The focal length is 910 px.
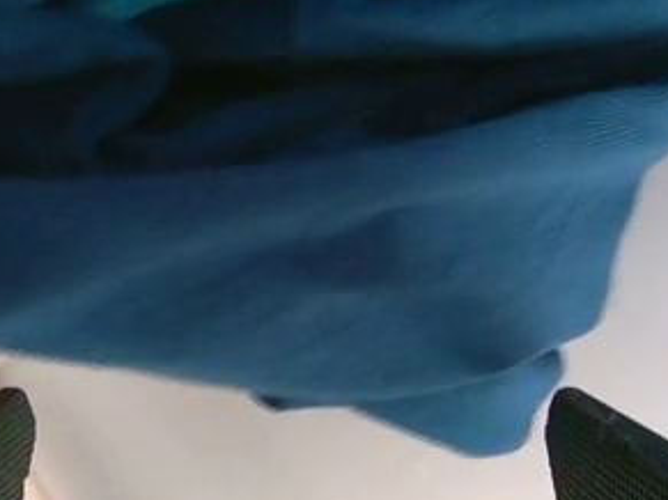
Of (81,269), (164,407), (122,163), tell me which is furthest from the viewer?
(164,407)

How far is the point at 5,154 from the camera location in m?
0.122

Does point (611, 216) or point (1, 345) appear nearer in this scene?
point (1, 345)

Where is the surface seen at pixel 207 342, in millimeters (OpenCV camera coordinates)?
(-17, 12, 120)

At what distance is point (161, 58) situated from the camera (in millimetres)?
124

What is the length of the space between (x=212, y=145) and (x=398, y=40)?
28 mm

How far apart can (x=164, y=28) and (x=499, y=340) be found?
6.7 cm

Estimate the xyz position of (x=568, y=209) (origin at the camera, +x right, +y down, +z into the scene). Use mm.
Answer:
(33, -6, 131)

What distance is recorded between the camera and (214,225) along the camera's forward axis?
102 mm

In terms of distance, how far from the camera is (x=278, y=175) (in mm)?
103

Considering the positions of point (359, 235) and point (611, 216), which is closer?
point (359, 235)

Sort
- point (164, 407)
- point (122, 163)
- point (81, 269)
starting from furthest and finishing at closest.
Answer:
point (164, 407) > point (122, 163) > point (81, 269)

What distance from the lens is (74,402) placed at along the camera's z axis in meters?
0.425

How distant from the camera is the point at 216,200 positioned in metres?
0.101

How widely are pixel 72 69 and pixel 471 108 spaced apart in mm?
53

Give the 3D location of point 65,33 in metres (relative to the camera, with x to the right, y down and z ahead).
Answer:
(-0.034, -0.027, 0.112)

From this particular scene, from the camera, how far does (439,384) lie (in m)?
0.141

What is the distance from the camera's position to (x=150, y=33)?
0.125 meters

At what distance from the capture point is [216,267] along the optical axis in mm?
109

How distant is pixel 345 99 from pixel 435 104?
1.2 centimetres

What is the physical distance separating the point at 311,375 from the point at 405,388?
0.017 meters

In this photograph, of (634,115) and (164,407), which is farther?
(164,407)

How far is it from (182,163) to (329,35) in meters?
0.026
